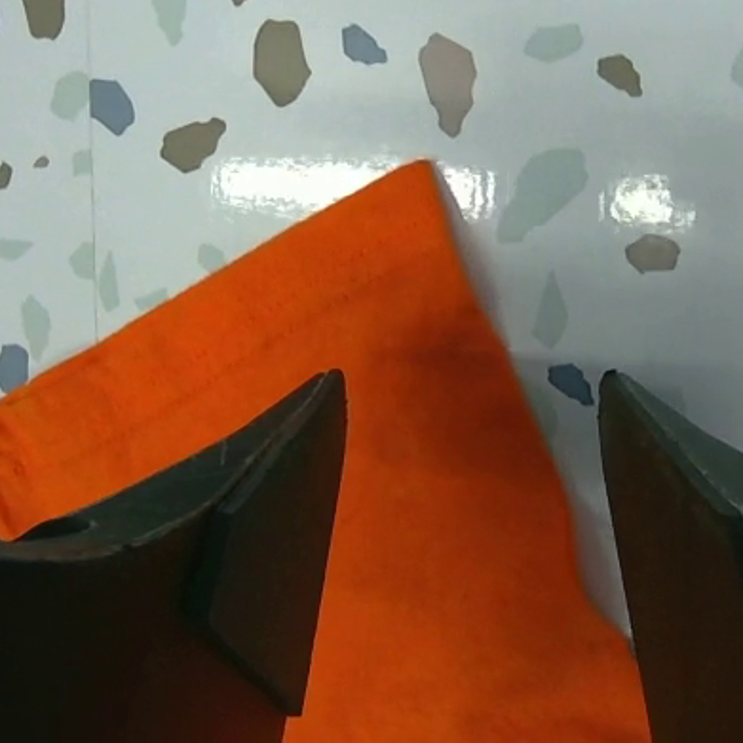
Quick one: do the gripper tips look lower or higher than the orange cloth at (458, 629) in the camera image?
higher
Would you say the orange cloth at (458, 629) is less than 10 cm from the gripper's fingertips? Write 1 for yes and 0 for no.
1
